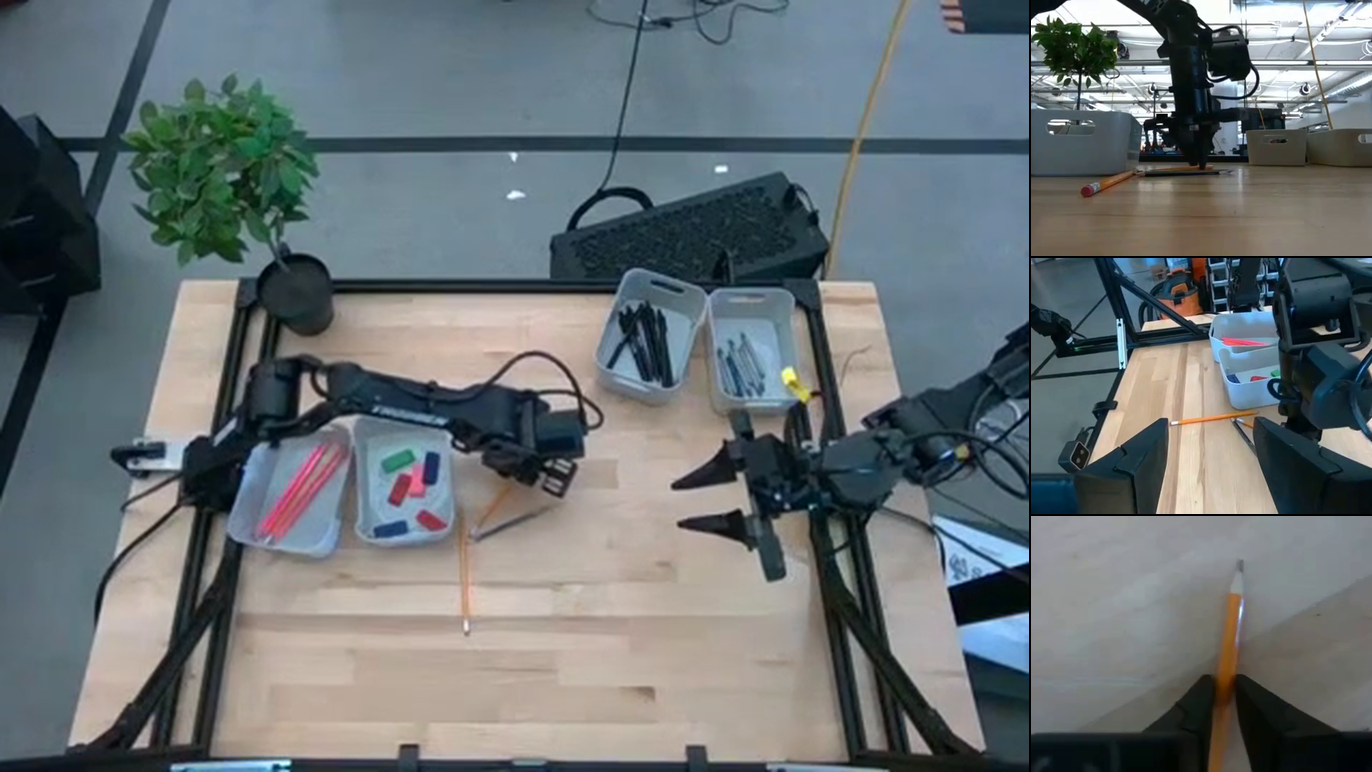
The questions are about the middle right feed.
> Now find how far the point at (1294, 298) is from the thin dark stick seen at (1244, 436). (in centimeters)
roughly 26.6 centimeters
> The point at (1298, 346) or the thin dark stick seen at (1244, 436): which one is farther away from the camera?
the thin dark stick seen at (1244, 436)
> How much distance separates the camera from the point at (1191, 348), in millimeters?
roughly 702 millimeters
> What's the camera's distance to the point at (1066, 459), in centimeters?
roughly 38.8 centimeters
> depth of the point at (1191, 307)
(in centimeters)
roughly 220.3 centimeters
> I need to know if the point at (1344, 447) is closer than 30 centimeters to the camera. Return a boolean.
false
